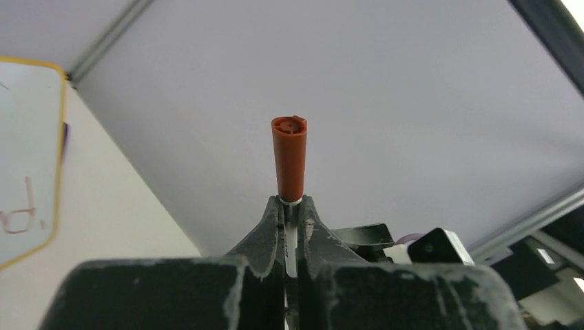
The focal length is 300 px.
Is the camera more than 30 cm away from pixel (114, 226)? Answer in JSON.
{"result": true}
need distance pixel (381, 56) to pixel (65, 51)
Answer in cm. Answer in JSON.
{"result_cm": 79.0}
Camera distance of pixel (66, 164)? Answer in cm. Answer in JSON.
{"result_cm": 60.5}
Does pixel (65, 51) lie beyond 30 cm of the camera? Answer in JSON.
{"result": true}
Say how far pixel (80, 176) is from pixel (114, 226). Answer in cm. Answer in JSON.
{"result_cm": 12.9}
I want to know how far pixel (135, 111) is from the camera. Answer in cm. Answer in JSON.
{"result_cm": 82.3}
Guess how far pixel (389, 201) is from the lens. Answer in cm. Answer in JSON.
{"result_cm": 74.5}
